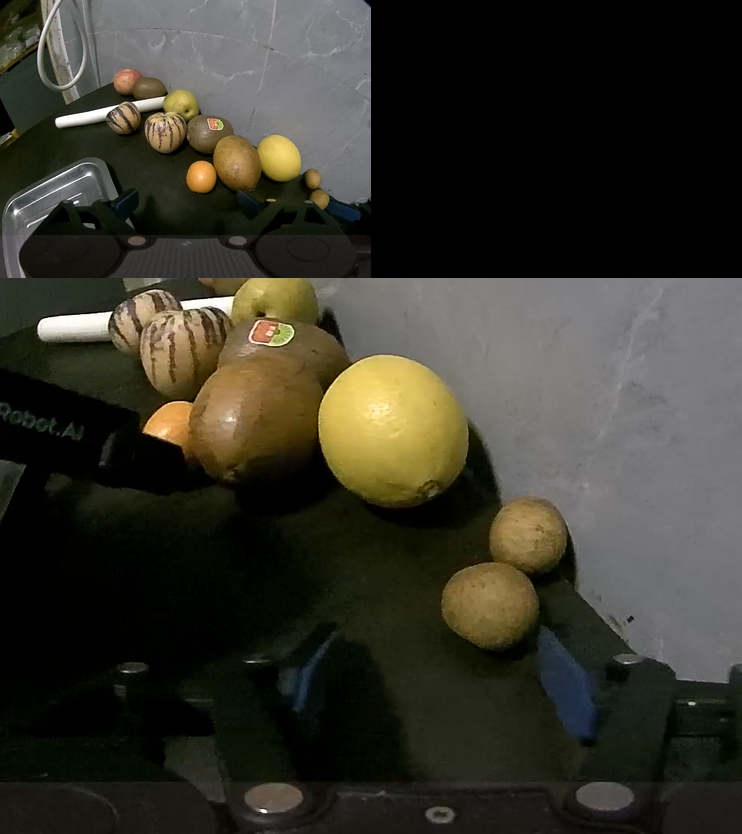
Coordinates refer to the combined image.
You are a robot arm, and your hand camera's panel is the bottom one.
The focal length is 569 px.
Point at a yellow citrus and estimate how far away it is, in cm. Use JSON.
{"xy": [394, 429], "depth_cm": 19.0}
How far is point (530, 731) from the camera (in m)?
0.150
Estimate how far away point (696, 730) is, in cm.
8.0
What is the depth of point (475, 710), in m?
0.156
